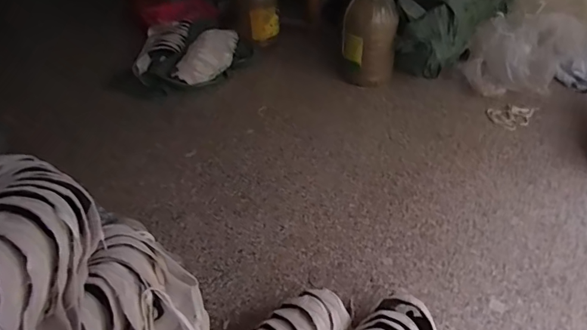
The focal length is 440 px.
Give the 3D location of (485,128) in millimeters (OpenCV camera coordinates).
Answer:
(622, -120, 1451)

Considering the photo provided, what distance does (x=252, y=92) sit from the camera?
1628mm

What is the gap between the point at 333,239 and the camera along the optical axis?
1100mm

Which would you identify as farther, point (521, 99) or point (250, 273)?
point (521, 99)

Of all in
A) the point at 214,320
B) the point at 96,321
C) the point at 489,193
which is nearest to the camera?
the point at 96,321

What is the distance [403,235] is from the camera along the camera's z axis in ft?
3.633

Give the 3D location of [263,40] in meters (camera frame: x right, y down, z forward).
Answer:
(-0.125, -0.519, 1.845)

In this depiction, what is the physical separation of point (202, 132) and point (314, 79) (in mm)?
650

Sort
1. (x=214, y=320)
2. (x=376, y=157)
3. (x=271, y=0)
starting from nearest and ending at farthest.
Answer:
(x=214, y=320)
(x=376, y=157)
(x=271, y=0)

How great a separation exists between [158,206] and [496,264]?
841mm

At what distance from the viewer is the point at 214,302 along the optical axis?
96.0cm

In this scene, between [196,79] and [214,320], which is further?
[196,79]

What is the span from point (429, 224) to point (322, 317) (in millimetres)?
454

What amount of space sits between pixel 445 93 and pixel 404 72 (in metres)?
0.180

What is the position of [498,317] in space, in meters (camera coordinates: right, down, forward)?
(0.429, 0.320, 0.938)

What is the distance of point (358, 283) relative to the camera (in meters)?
1.005

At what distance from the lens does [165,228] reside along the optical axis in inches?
43.30

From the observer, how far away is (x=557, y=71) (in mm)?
1686

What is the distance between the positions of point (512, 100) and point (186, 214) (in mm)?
1177

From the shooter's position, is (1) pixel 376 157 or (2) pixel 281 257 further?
(1) pixel 376 157

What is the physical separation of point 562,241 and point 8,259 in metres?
1.140

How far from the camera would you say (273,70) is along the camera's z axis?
1.793 metres

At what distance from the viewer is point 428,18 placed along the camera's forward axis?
1.526 meters
